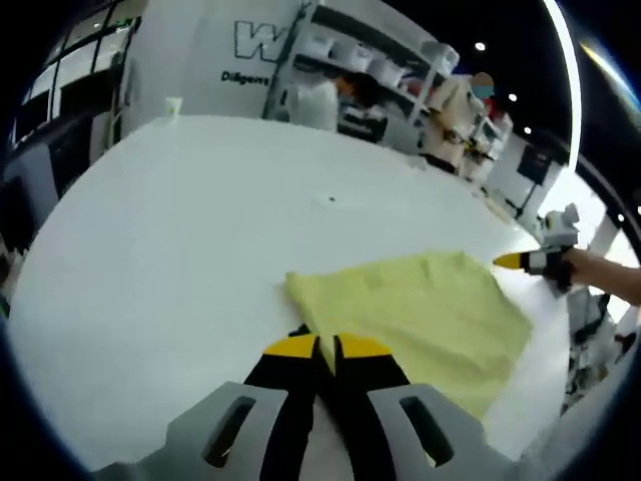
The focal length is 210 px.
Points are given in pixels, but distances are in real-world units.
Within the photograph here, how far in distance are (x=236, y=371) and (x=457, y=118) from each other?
171.7cm

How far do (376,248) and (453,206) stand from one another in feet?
1.591

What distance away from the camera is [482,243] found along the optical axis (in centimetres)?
46.3

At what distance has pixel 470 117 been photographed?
1.124 meters

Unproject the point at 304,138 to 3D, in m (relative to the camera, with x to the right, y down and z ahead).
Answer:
(-0.070, -0.347, 0.652)

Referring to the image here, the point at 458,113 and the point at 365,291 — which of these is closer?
the point at 365,291

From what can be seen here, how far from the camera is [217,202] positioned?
25.8 cm

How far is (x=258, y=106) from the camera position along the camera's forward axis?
73.18 inches

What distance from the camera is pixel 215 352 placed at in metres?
0.127

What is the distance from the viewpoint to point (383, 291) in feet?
0.684

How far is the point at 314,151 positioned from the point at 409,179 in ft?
1.051

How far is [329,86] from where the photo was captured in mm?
1080

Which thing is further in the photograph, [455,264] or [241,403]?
[455,264]

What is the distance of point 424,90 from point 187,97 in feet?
8.263

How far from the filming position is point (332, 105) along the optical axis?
1.110 metres

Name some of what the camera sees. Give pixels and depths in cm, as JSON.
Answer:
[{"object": "yellow-green garment", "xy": [422, 311], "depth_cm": 20.5}, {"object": "white table", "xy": [169, 229], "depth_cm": 19.6}, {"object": "small cup", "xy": [174, 103], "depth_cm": 43.8}]

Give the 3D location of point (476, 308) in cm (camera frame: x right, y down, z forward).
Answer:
(21.7, 9.4, 24.3)

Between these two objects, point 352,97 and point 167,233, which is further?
point 352,97
